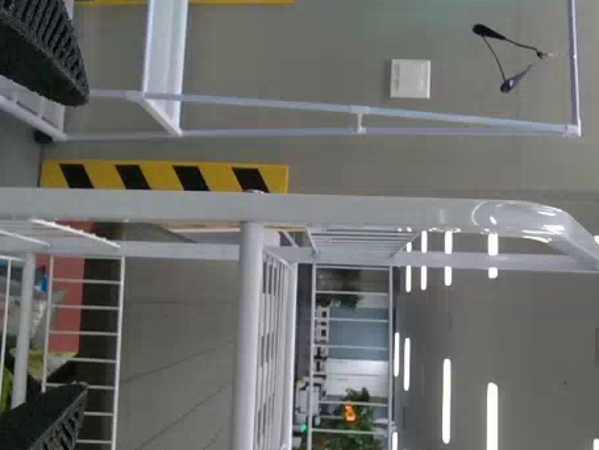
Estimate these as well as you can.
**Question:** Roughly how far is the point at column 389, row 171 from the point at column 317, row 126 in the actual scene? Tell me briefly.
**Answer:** Around 0.26 metres, point to point.

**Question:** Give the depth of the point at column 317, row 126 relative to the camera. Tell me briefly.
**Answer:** 1.60 metres from the camera.

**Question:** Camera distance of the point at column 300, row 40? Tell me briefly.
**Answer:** Close to 1.66 metres.

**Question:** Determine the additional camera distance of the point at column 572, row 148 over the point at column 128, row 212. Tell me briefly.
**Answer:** Approximately 1.25 metres.

